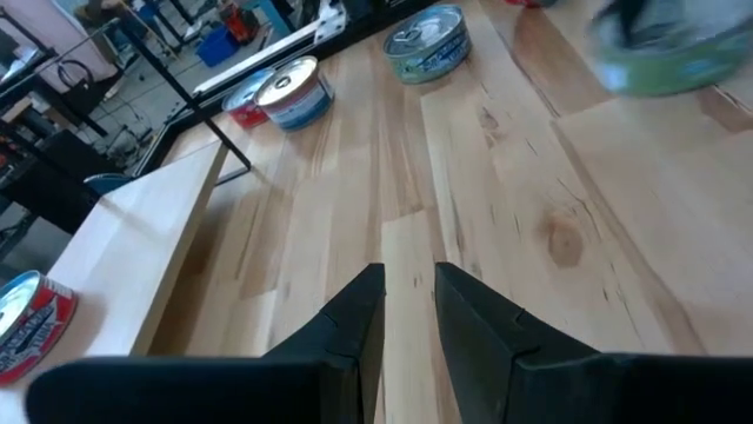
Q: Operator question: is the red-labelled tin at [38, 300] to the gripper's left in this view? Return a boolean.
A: True
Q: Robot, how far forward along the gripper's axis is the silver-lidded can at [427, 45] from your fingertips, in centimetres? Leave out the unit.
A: 29.0
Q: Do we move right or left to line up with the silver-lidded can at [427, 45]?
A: right
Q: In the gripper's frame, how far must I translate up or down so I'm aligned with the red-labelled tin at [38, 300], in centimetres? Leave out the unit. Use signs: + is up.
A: -10.7
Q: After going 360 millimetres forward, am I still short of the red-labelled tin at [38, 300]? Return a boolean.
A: False
